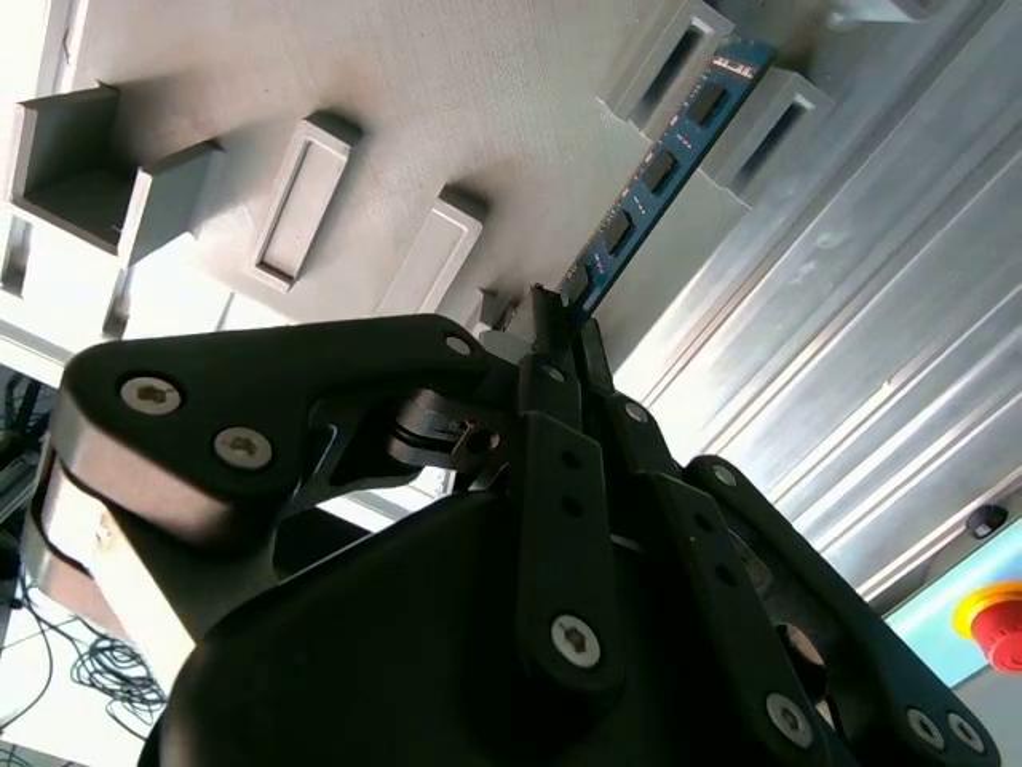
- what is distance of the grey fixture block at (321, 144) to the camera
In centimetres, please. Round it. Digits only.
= 19
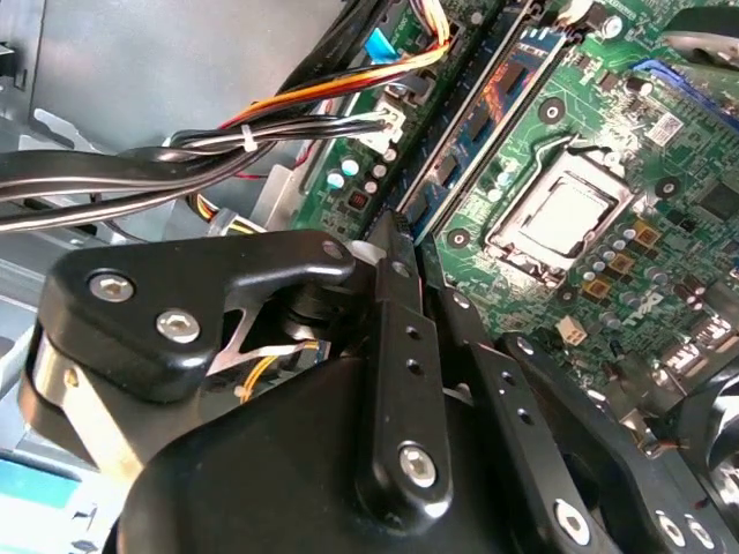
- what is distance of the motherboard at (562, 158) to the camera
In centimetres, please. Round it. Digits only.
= 21
